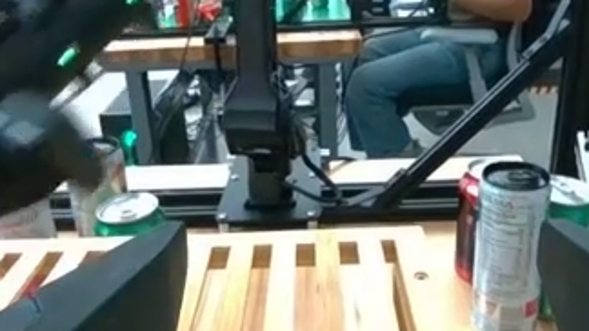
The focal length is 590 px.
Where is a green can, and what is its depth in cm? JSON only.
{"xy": [131, 215], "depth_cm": 52.0}
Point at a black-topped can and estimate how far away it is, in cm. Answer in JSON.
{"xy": [515, 180], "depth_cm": 49.0}
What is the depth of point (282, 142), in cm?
68.9
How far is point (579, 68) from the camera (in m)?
0.666
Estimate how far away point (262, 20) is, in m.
0.643
